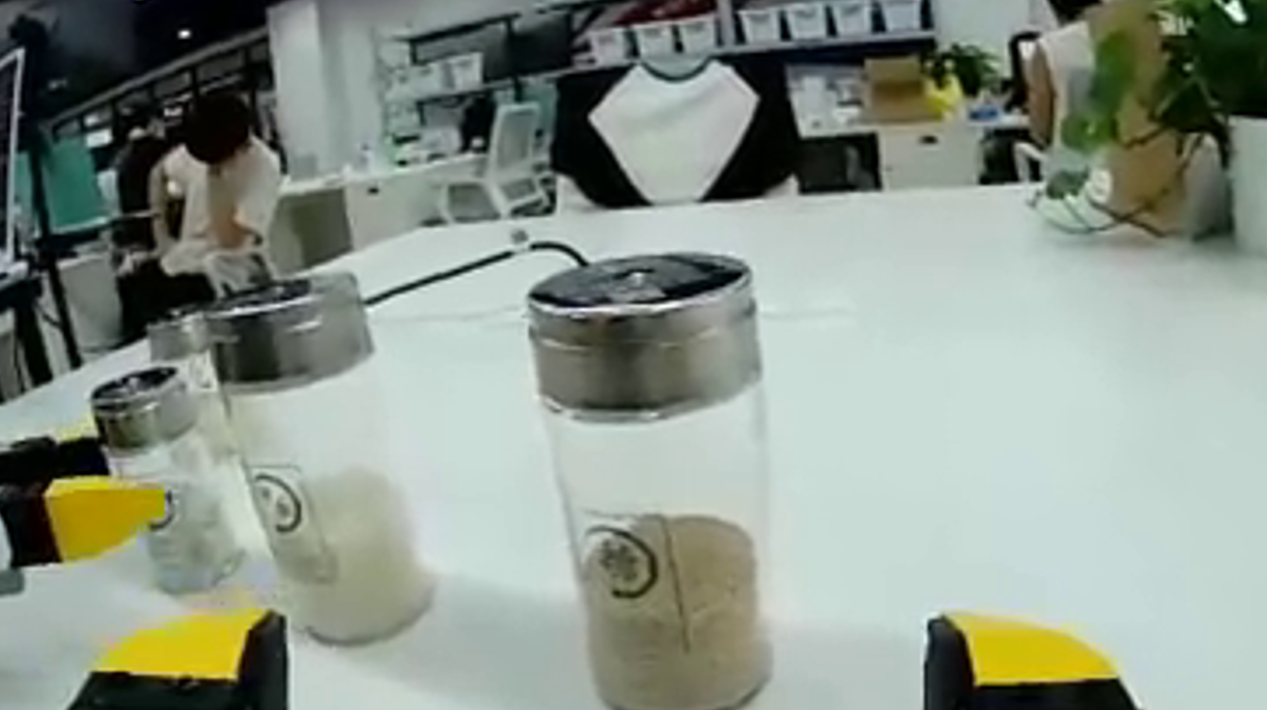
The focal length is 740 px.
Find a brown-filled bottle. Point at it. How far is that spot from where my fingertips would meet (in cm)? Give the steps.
Where the fingertips would meet: pixel (664, 595), depth: about 12.8 cm
Brown-filled bottle: pixel (652, 484), depth: about 16.0 cm
Forward = object depth - fingertip depth = 16.0 - 12.8 = 3.2 cm
Right of the fingertips: about 0.0 cm
Down from the fingertips: about -1.3 cm
Straight-line distance = sqrt(forward^2 + right^2 + down^2) = sqrt(3.2^2 + 0.0^2 + (-1.3)^2) = 3.5 cm
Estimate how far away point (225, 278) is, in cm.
217.9
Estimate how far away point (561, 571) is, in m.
0.263
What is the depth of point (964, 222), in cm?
78.8
